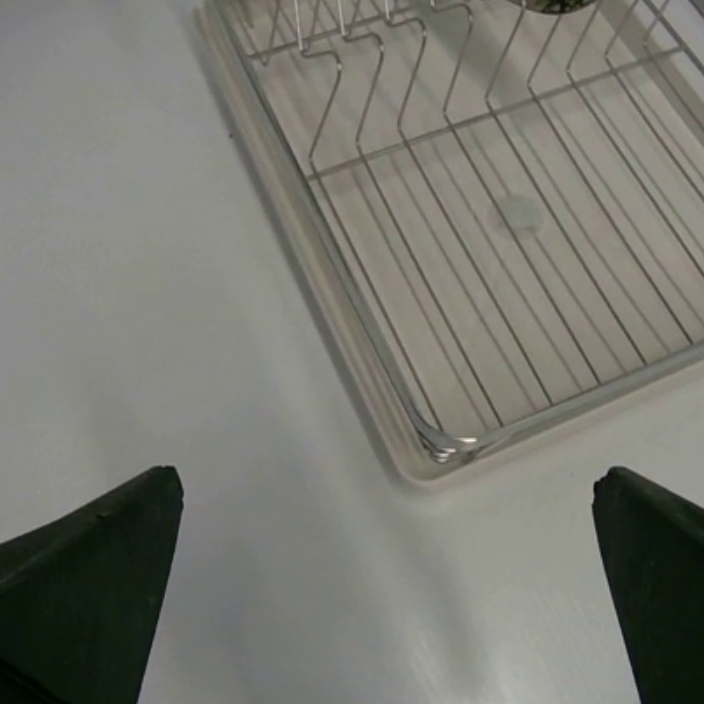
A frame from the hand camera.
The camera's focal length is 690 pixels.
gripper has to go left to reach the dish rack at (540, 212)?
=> Nope
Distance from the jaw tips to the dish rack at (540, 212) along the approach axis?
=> 30 centimeters
